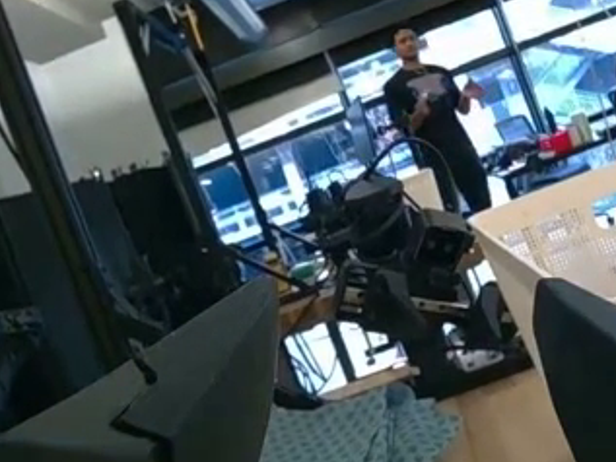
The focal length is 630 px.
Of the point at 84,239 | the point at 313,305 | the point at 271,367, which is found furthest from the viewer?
the point at 313,305

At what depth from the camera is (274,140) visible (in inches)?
169.01

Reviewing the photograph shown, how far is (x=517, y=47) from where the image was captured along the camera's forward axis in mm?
4059

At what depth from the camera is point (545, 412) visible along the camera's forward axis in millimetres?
614

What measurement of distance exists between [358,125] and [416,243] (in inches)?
143.54

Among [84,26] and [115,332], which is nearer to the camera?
[115,332]

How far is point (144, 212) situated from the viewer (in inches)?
123.45

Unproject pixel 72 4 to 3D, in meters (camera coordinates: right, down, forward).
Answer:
(-1.394, -1.353, 3.837)

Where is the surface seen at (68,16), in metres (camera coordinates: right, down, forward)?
(-1.383, -1.253, 3.750)

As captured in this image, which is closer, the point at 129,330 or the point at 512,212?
the point at 512,212

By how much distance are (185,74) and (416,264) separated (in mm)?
3759

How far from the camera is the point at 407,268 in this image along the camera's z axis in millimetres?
605

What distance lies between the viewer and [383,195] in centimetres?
63.0

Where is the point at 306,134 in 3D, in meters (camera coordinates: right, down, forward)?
(-0.005, -0.646, 4.234)

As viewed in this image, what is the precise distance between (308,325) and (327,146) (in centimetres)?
250.2

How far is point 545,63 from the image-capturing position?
13.215 feet

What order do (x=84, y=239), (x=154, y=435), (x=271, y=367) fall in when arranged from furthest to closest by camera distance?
(x=84, y=239), (x=271, y=367), (x=154, y=435)

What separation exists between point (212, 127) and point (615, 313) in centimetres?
427.7

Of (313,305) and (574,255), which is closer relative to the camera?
(574,255)

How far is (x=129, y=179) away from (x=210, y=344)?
343.7 centimetres

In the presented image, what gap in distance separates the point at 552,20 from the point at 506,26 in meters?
0.307

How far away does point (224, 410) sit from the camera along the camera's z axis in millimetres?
76

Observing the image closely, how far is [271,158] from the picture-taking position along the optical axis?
4.261 metres
